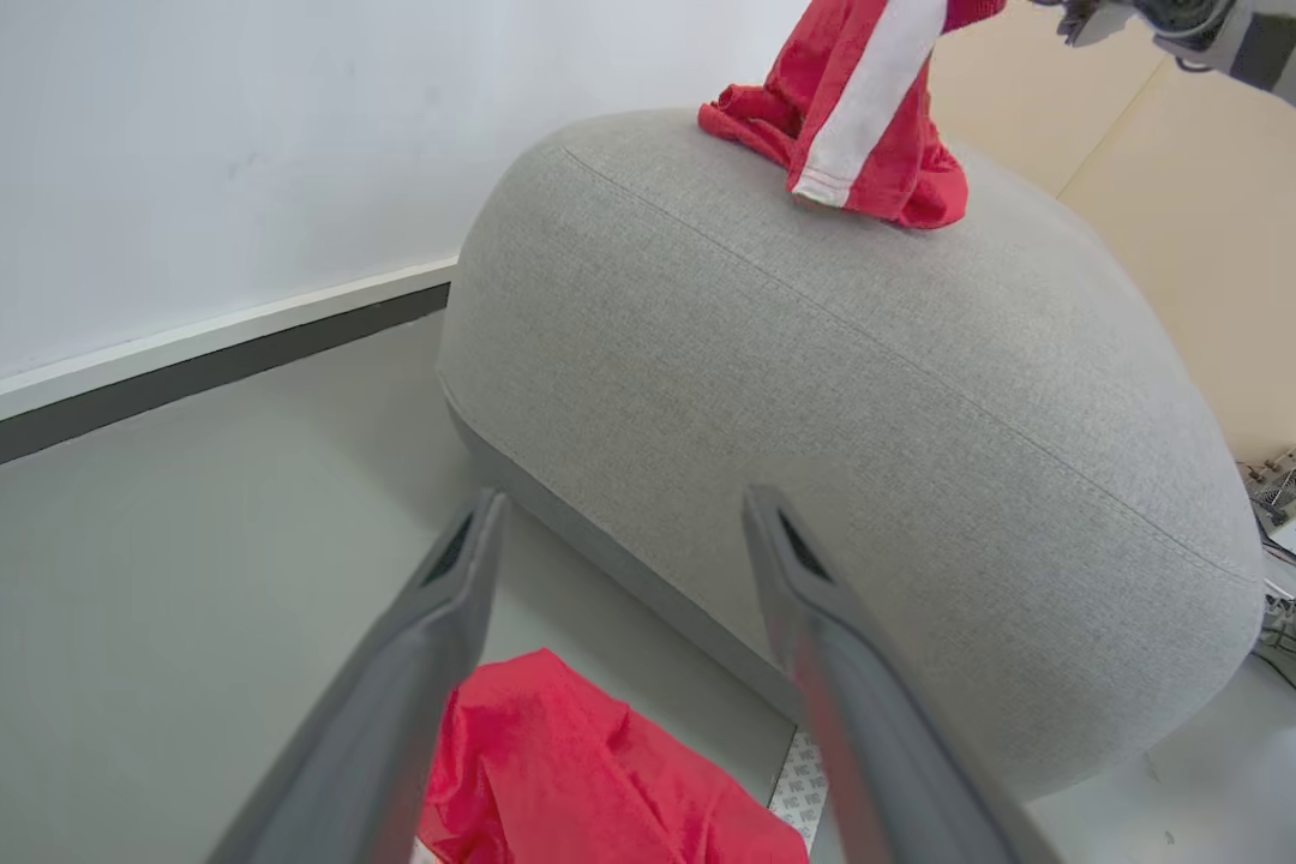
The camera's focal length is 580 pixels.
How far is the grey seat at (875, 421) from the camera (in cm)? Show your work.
Actual span ≈ 51.9 cm
Endpoints: (531, 150), (1216, 690)
Span in pixels = √((1216 - 531)² + (690 - 150)²) = 872 px
Depth = focal length · actual span / span in pixels = 580 · 51.9 / 872 = 34.5 cm
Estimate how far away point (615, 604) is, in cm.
52.8
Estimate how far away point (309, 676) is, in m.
0.397
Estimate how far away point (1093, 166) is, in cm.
118.5
